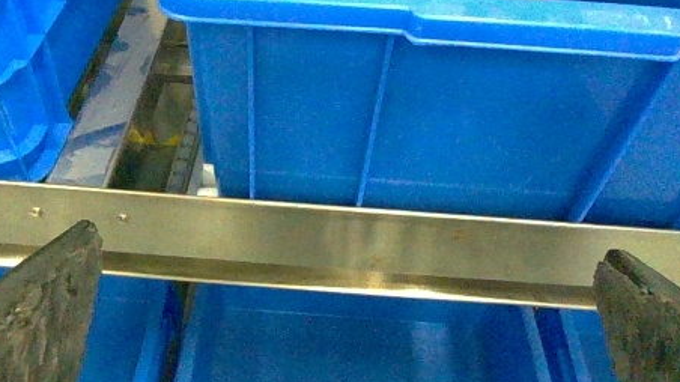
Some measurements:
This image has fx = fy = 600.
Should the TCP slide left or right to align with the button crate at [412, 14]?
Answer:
In this image, the button crate at [412, 14] sits on the gripper's right.
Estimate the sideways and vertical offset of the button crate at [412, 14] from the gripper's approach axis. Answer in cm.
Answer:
In the gripper frame, pointing the fingers straight at the button crate at [412, 14] calls for a shift of 4.6 centimetres right and 2.4 centimetres down.
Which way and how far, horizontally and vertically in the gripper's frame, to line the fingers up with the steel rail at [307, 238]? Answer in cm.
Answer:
The sideways and vertical offset from the gripper's axis to the steel rail at [307, 238] is 0.1 centimetres right and 16.6 centimetres down.
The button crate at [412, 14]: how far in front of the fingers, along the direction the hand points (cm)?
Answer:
Along where the gripper points, the separation between its tips and the button crate at [412, 14] is 17.9 centimetres.
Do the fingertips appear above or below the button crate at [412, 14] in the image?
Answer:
The fingertips appear below the button crate at [412, 14] in the image.
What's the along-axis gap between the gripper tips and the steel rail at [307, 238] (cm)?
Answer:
Depth-wise, along the approach, the steel rail at [307, 238] lies in front of the fingers by 19.2 centimetres.
